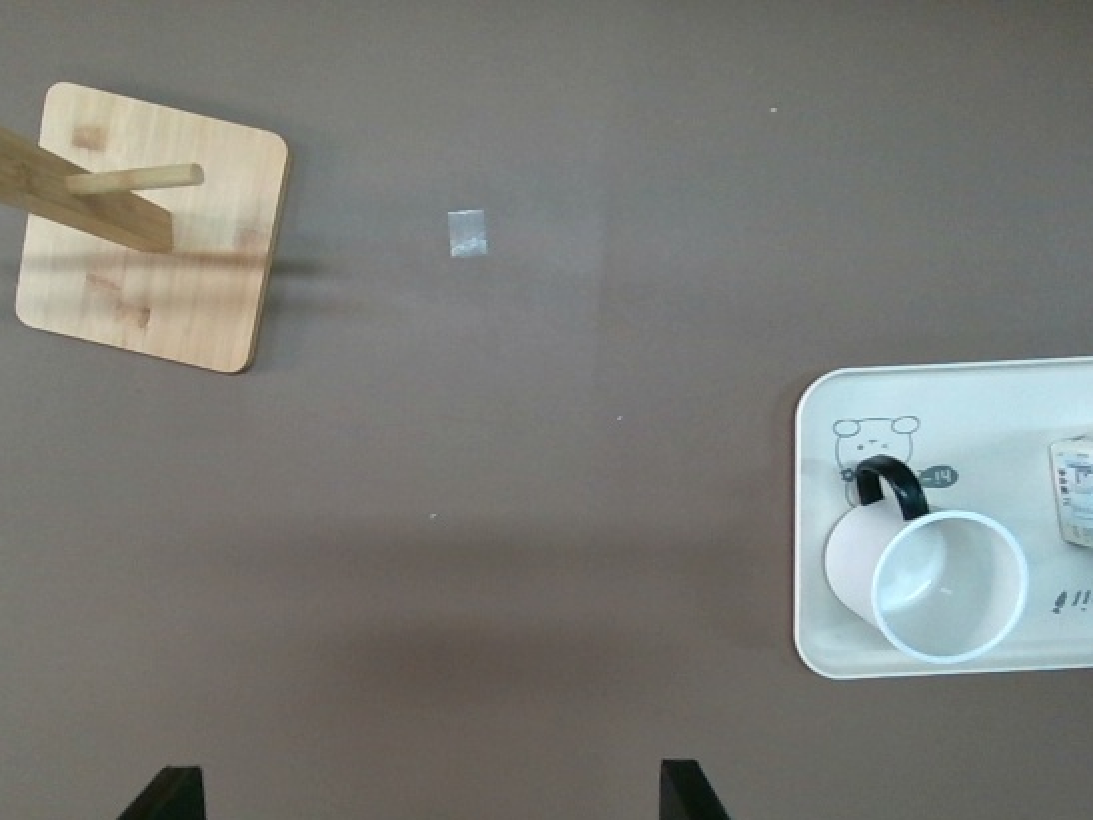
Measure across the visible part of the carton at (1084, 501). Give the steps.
Real size: about 7.5 cm
Endpoints: (1084, 437), (1084, 547)
Size in the image = 547 - 437 = 110 px
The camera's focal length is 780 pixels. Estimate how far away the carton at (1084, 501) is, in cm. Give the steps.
Depth = focal length * real size / size in the image = 780 * 7.5 / 110 = 53.2 cm
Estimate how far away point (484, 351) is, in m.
0.524
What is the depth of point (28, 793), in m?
0.571
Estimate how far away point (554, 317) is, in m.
0.521
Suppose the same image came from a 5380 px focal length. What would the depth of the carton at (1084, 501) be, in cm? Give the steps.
Depth = focal length * real size / size in the image = 5380 * 7.5 / 110 = 366.8 cm
